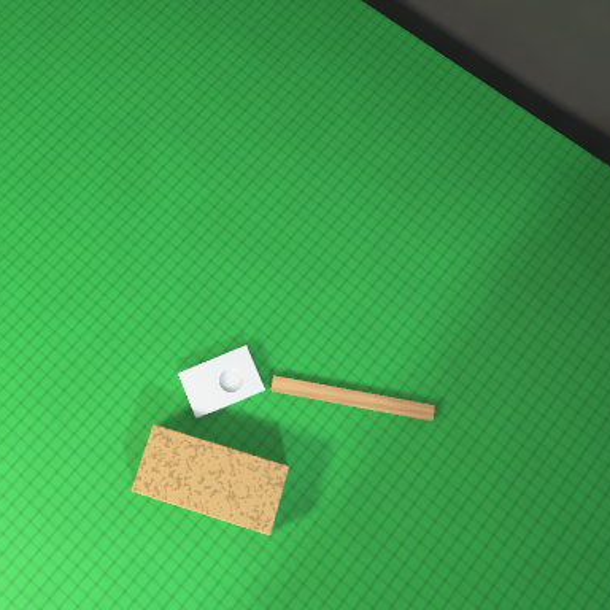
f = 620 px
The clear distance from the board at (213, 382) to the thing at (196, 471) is 2 centimetres.
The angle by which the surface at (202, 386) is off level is 0°.
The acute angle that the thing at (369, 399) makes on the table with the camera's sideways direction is 9°.
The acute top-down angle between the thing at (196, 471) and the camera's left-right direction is 15°.
